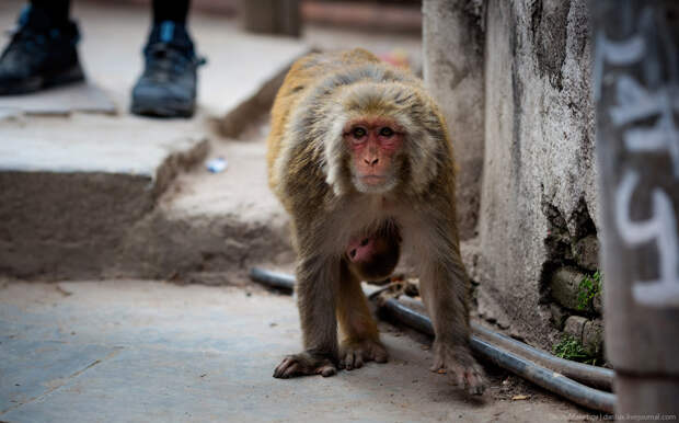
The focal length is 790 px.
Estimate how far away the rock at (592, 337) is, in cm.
325.6
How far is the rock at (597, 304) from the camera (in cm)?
324.4
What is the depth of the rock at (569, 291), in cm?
343.6
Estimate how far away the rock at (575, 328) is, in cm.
337.3
